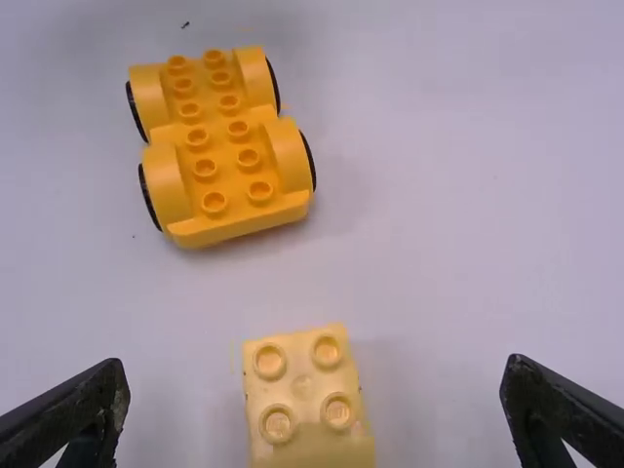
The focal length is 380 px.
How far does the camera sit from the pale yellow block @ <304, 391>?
10.1 centimetres.
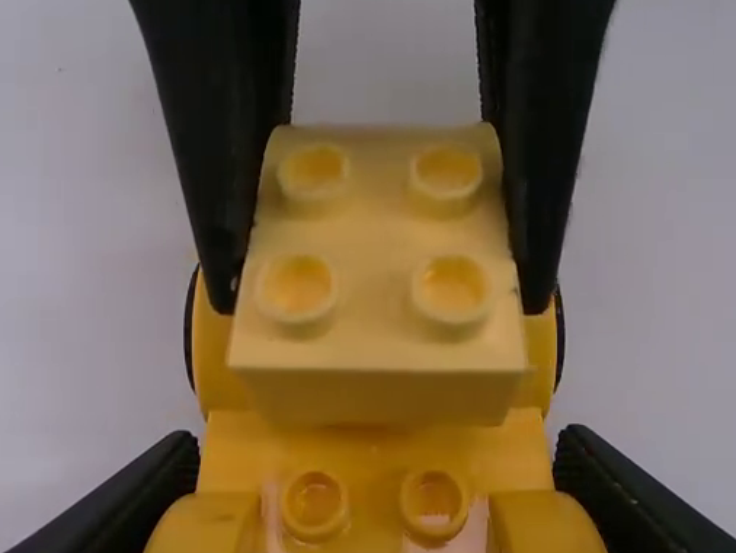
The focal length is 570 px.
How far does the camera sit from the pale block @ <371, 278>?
7.1 centimetres.
